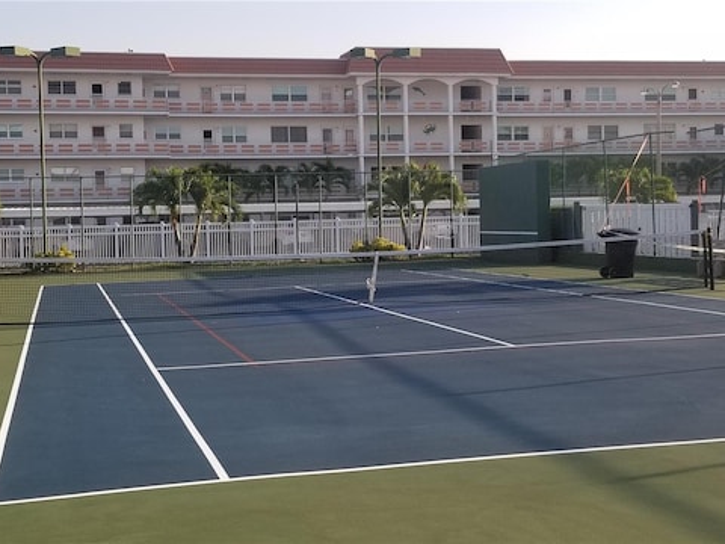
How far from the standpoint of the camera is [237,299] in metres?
22.8

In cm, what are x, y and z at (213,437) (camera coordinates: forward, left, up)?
(877, 125, -139)

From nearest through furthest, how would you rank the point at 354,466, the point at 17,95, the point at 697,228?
the point at 354,466
the point at 697,228
the point at 17,95

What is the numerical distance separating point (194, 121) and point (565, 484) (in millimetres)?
57451

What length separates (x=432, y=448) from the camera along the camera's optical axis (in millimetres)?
8164

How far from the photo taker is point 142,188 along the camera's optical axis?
4072cm

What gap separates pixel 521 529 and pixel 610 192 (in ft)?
89.7

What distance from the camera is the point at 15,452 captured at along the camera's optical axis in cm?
840

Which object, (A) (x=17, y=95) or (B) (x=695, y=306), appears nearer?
(B) (x=695, y=306)

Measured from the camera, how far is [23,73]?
59.9 metres

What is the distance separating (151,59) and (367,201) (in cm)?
2245

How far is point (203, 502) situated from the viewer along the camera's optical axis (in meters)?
6.73

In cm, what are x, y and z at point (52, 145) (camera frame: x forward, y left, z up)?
(5975, 1771, 719)

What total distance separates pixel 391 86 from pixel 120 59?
1651 cm

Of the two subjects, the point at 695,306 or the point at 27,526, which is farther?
the point at 695,306

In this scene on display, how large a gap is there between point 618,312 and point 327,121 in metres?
47.2

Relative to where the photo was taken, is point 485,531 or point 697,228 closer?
point 485,531

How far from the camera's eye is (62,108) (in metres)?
60.0

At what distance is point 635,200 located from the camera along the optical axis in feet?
101

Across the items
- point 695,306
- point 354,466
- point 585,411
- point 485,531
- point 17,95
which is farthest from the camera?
point 17,95

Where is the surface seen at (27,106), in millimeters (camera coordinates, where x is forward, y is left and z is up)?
(59781, 19094, 9440)

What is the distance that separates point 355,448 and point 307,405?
6.48ft

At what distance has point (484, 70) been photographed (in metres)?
64.7
